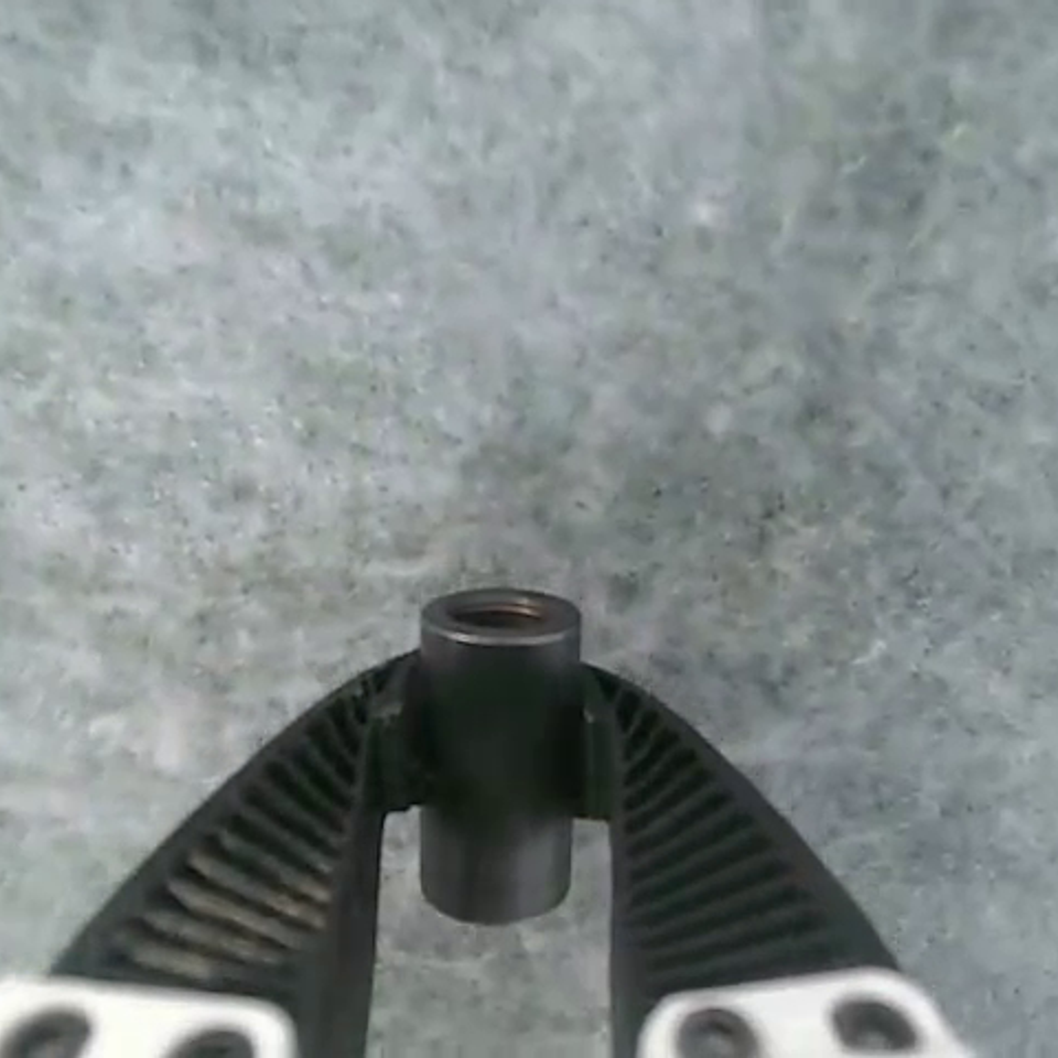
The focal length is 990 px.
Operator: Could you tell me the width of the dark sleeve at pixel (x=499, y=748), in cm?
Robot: Roughly 2 centimeters
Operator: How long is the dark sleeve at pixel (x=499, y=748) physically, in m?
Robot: Roughly 0.04 meters
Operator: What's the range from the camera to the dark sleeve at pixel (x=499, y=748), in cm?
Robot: Roughly 11 centimeters
